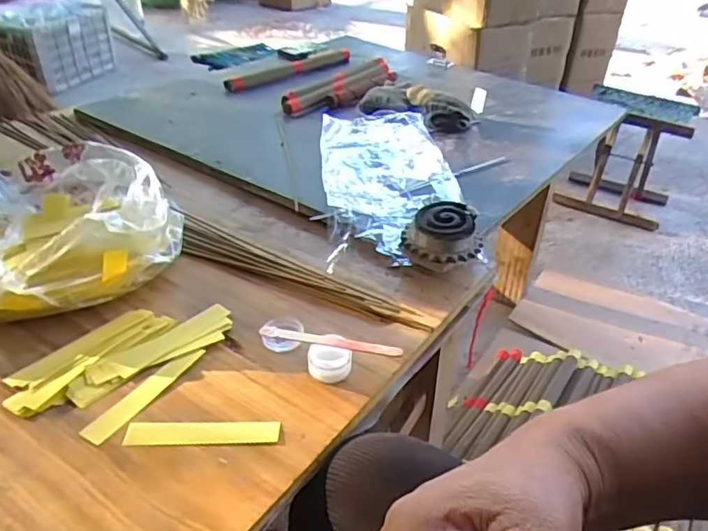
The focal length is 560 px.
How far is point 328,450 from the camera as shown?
1.406ft

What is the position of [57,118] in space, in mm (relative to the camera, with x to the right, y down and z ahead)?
(-476, -237, 945)

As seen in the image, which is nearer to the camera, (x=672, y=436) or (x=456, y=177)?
(x=672, y=436)

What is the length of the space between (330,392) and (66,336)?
245mm

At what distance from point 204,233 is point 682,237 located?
1.348m

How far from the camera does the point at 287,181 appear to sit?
0.752 m

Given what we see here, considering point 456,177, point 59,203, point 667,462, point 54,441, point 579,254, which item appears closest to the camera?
point 667,462

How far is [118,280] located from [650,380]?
0.462 meters

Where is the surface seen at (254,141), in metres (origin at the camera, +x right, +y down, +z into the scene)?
(-0.150, -0.189, 0.865)

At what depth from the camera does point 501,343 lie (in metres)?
1.102

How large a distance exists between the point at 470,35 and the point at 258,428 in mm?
1686

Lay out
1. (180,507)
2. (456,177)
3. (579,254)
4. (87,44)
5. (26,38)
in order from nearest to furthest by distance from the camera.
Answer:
(180,507), (456,177), (579,254), (26,38), (87,44)

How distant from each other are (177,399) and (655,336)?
3.335 ft

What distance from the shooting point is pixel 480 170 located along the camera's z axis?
781 millimetres

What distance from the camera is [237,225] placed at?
0.680 m

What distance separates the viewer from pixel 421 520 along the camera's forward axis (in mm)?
184

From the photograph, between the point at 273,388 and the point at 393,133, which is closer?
the point at 273,388

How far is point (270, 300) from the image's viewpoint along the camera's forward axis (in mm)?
561

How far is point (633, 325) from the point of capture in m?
1.151

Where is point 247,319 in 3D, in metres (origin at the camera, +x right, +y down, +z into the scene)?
(-0.100, 0.051, 0.542)

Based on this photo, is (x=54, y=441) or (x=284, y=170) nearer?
(x=54, y=441)

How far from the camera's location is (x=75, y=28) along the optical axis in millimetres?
2428

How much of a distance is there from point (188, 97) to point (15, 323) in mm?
607
